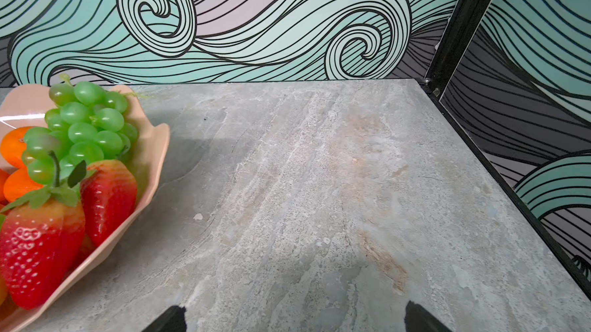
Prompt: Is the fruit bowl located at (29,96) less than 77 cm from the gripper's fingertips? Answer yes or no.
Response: Yes.

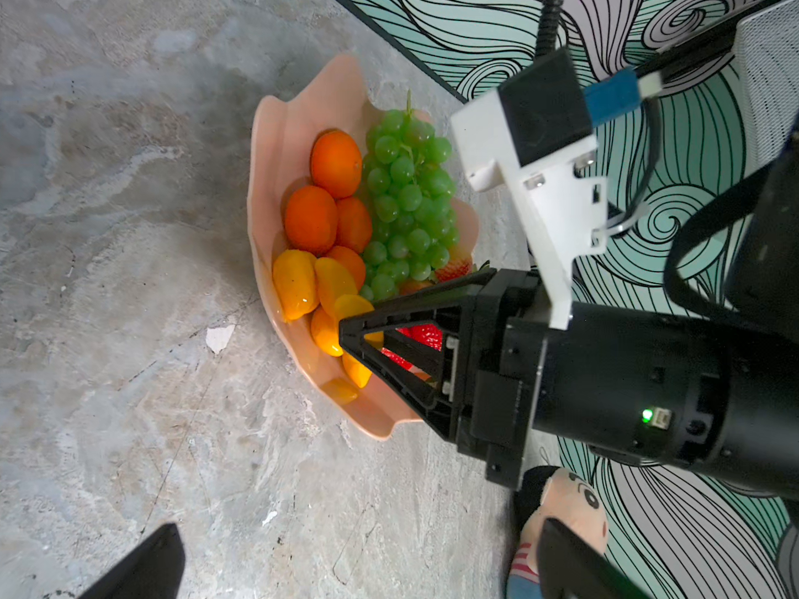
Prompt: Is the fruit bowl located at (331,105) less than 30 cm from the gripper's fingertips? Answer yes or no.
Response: Yes.

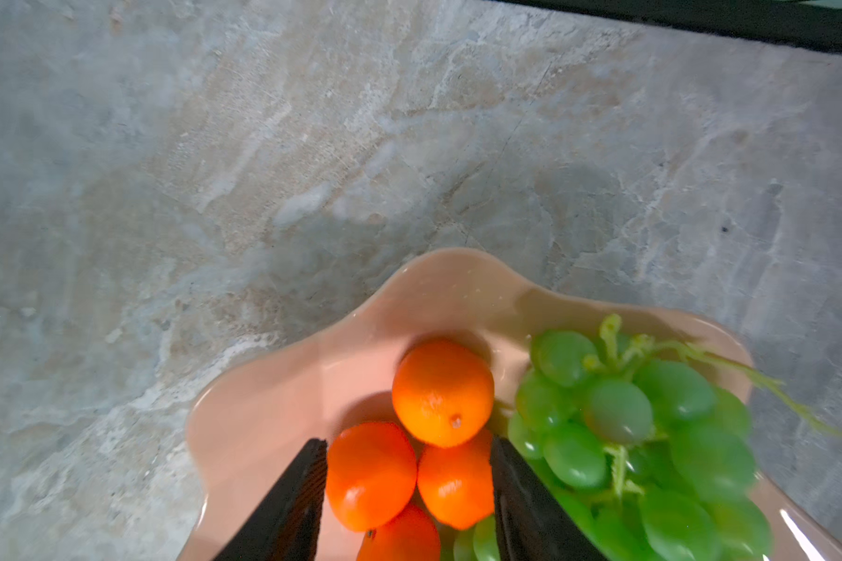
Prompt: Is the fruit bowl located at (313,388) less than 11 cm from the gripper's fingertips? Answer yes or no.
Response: Yes.

